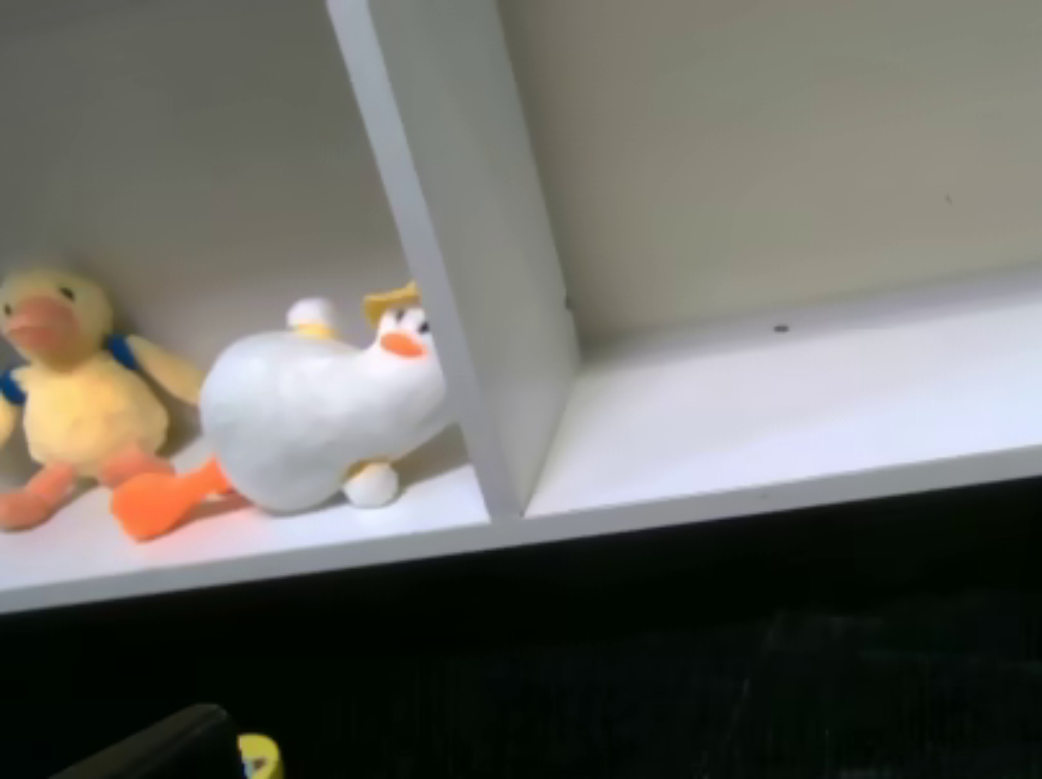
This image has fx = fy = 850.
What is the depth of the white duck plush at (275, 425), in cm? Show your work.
Physical span ≈ 7.5 cm
Edge pixels: (263, 334), (288, 510)
Apparent span = √((288 − 263)² + (510 − 334)²) = 178 px
Distance from the camera = focal length × physical span ÷ apparent span = 850 × 7.5 ÷ 178 = 35.8 cm
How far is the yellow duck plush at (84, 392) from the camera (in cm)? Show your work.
Physical span ≈ 11.4 cm
Edge pixels: (58, 507), (107, 296)
Apparent span = √((107 − 58)² + (507 − 296)²) = 217 px
Distance from the camera = focal length × physical span ÷ apparent span = 850 × 11.4 ÷ 217 = 44.7 cm
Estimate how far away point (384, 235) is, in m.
0.450
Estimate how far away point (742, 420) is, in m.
0.362
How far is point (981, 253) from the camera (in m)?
0.471
